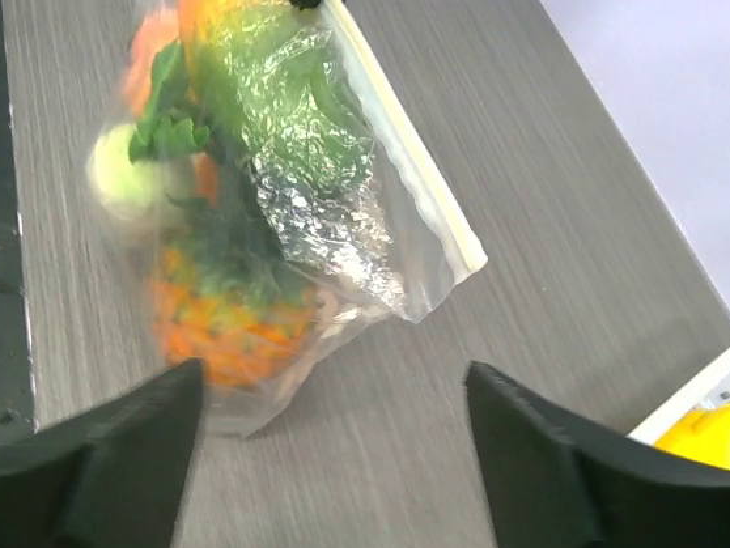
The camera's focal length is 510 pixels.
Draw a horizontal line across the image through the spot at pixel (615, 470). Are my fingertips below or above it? above
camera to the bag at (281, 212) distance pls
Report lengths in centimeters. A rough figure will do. about 19cm
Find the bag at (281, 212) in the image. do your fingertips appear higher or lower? lower
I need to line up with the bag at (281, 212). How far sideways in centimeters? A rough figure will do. left: 2cm
